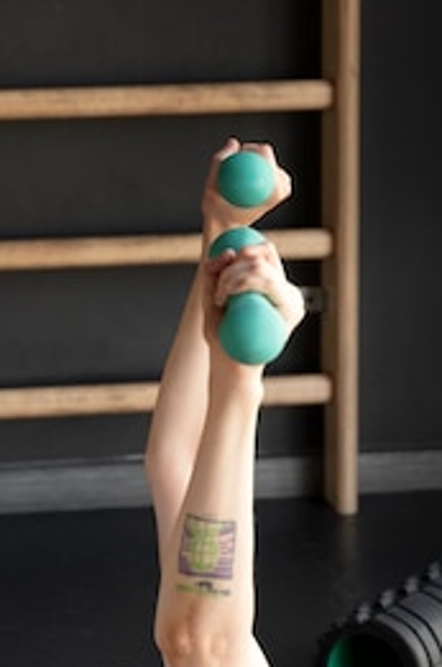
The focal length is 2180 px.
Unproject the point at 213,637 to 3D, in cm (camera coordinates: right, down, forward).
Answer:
(-1, 32, 228)

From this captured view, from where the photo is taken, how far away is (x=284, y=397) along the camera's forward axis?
4.61m

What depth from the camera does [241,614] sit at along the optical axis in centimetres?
229

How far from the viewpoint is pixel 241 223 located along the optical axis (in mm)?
2591

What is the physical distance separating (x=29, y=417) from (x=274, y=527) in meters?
0.59

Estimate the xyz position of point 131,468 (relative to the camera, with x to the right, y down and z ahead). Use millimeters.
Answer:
(-199, 301, 4850)

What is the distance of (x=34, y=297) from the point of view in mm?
4766

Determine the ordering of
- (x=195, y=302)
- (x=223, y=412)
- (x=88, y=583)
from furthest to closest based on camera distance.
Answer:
(x=88, y=583)
(x=195, y=302)
(x=223, y=412)

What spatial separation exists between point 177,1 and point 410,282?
0.81 m

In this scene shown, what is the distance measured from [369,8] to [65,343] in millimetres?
981

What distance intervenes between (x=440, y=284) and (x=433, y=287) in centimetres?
2

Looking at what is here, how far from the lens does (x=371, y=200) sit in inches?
190

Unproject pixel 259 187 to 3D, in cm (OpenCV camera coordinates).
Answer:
(4, -17, 249)

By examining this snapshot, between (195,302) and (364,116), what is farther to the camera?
(364,116)

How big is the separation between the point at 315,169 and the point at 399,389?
0.54 meters

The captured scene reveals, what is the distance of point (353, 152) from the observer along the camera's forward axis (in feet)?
15.0

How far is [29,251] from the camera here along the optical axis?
4438 mm

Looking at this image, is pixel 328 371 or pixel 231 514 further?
pixel 328 371

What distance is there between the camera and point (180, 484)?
9.30ft

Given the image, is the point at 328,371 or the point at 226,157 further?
the point at 328,371

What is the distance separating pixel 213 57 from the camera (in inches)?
186

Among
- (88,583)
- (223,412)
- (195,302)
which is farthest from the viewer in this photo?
(88,583)

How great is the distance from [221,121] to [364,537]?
0.95 metres
